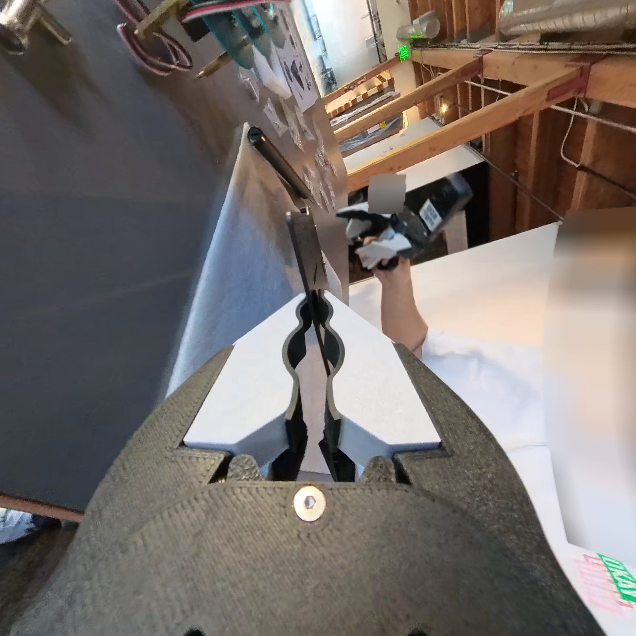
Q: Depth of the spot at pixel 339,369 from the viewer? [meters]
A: 0.08 m
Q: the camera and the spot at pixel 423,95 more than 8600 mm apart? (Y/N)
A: N
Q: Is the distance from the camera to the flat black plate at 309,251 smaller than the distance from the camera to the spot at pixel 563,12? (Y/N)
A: Y
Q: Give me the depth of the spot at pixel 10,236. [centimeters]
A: 9 cm
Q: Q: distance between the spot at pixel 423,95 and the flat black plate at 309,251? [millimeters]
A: 5312 mm
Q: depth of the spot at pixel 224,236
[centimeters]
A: 20 cm
